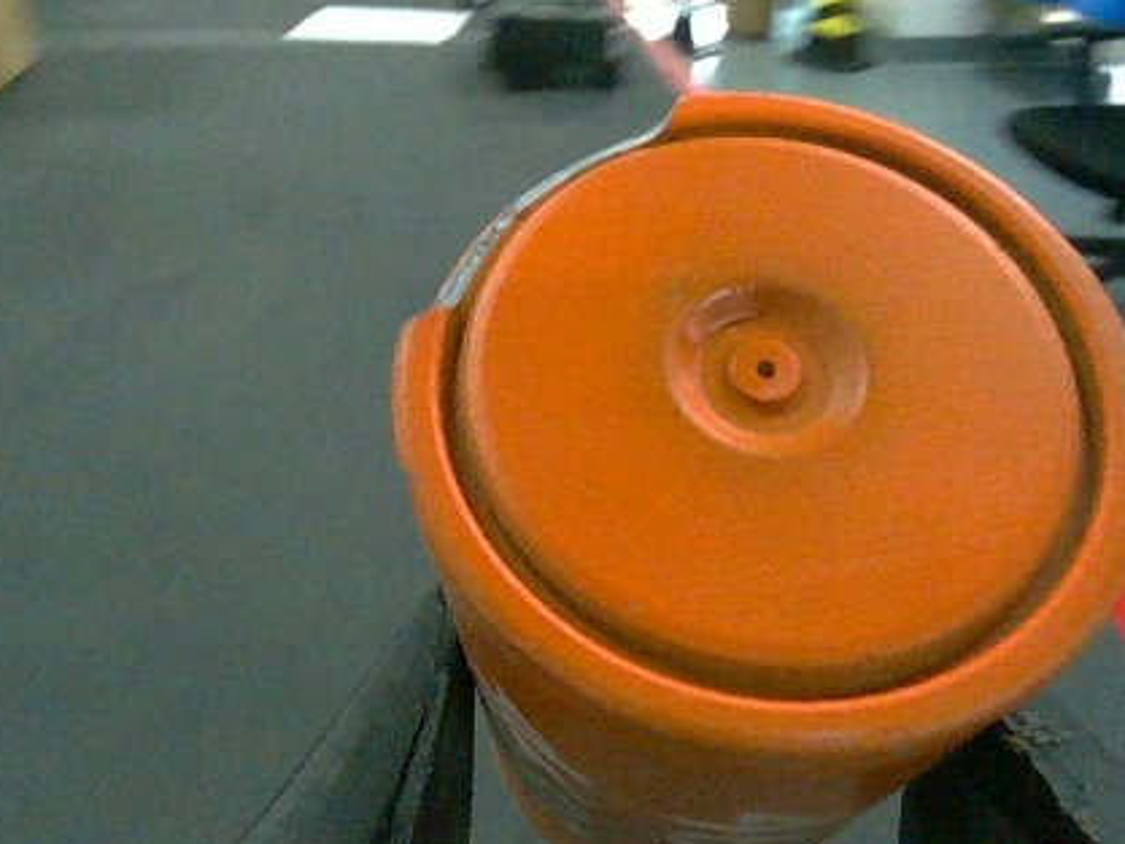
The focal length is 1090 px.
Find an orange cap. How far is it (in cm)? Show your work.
Position in the image: (778, 438)
Opposite edges: (586, 164), (954, 742)
Size in pixels = sqrt((954 - 586)**2 + (742 - 164)**2) = 685 px
True size ~ 4.2 cm
Distance = focal length * true size / size in pixels = 1090 * 4.2 / 685 = 6.7 cm
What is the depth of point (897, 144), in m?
0.073
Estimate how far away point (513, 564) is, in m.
0.065
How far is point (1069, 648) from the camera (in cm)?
6.2
